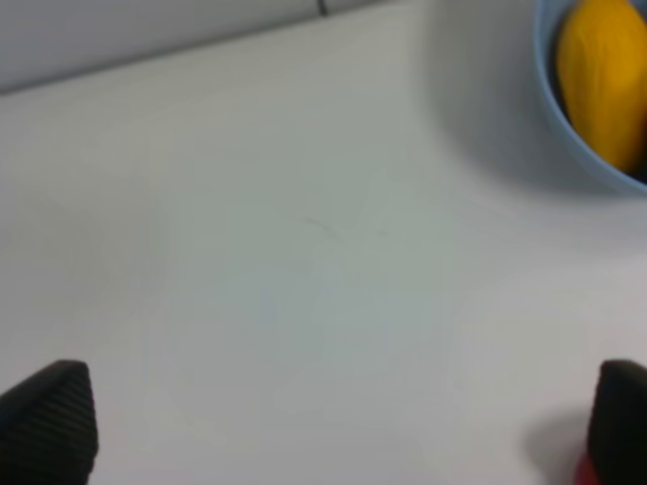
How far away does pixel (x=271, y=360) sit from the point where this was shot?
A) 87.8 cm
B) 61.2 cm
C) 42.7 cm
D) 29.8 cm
C) 42.7 cm
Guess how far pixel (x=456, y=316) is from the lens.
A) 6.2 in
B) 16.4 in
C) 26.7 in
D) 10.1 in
B) 16.4 in
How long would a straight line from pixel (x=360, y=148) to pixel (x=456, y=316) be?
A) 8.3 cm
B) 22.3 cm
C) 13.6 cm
C) 13.6 cm
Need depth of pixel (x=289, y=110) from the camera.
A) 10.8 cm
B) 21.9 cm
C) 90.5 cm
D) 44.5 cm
D) 44.5 cm
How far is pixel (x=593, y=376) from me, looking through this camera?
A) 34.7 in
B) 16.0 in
B) 16.0 in
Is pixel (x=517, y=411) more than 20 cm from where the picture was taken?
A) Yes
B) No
A) Yes
